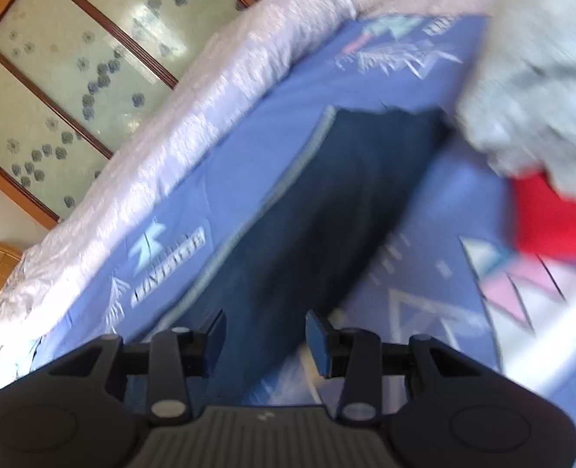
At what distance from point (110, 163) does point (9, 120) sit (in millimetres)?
1150

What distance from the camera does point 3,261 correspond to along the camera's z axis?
128.7 centimetres

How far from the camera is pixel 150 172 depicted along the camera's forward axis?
61.2 centimetres

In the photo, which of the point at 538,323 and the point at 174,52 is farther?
the point at 174,52

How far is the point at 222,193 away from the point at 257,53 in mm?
287

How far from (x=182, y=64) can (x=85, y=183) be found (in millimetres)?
994

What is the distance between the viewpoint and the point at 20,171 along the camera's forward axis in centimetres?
158.3

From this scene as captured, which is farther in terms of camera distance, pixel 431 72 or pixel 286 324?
pixel 431 72

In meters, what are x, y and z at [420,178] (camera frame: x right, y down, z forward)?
(0.104, -0.043, 0.235)

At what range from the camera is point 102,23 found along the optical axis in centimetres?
132.7

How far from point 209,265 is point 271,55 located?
1.338ft

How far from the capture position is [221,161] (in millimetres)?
539

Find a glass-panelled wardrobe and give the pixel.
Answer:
(68,75)

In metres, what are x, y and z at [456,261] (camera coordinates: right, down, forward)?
(0.103, 0.016, 0.177)

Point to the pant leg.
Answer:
(314,231)

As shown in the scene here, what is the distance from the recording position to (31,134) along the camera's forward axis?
4.934ft

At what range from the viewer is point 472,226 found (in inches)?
7.14

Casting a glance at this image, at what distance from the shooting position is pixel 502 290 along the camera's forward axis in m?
0.144

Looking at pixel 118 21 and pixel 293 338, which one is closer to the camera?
pixel 293 338
